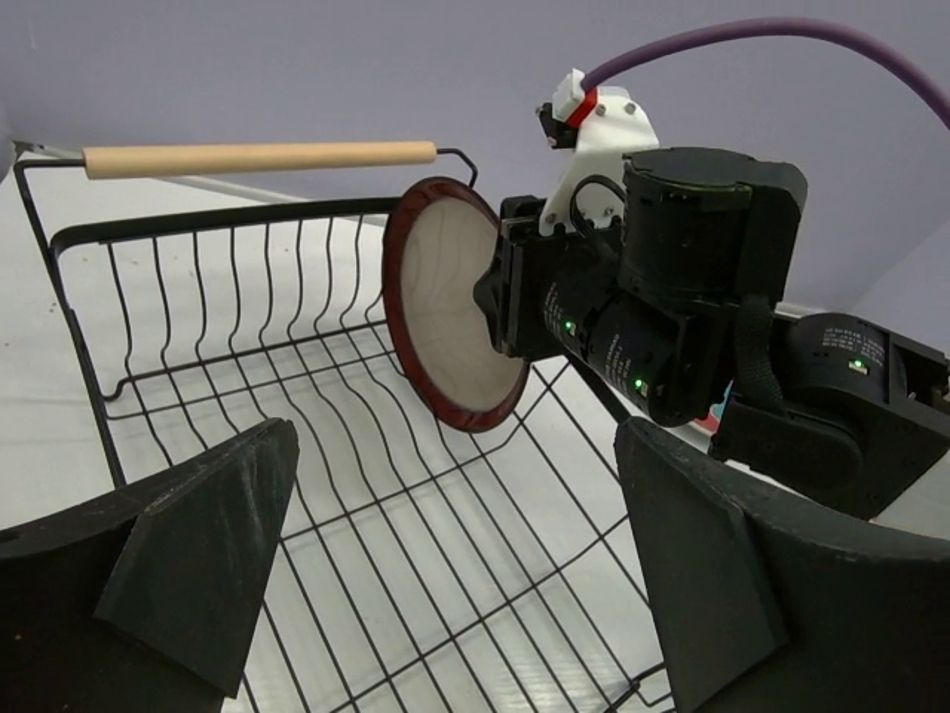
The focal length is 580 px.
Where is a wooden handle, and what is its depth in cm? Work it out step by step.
Location: (260, 155)
Edges: (85, 163), (435, 156)
Size in the image = √((435 − 85)² + (163 − 156)²) = 350 px
Actual size ≈ 24.0 cm
Distance from the camera = focal length × actual size / size in the image = 580 × 24.0 / 350 = 39.8 cm
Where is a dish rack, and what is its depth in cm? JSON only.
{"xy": [223, 219], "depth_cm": 39.9}
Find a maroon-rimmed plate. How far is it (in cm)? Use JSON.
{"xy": [446, 305], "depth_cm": 48.3}
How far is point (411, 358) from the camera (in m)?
0.531
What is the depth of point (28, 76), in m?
0.553
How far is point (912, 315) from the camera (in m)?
0.863
